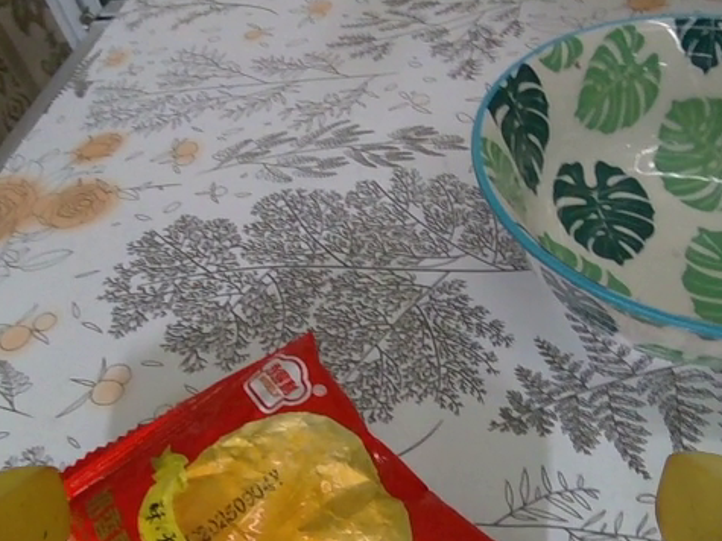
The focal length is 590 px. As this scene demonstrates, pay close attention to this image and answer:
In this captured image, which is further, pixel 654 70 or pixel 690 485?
pixel 654 70

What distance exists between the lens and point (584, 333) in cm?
17.9

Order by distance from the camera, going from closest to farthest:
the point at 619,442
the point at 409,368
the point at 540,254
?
the point at 540,254, the point at 619,442, the point at 409,368

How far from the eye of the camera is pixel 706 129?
19.3cm

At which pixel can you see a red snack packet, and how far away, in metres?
(300,517), 0.136 metres

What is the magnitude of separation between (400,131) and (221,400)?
0.466 feet

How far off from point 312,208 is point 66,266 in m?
0.10

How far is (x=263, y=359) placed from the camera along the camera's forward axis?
0.17 m

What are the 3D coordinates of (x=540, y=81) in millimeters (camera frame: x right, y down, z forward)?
(55, -58, 181)

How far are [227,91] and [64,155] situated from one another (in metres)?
0.08

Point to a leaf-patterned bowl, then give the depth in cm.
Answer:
(678, 181), 19.8 cm

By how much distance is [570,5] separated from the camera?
30.4 cm

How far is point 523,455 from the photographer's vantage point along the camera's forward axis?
0.517 ft

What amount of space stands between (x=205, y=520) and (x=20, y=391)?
93 millimetres

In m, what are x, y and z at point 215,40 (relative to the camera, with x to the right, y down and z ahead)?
(-0.081, -0.128, 0.327)

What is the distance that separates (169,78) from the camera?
307 millimetres

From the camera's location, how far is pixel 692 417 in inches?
6.27

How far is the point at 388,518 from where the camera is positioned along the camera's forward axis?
0.440ft

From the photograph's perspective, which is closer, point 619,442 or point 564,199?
point 619,442
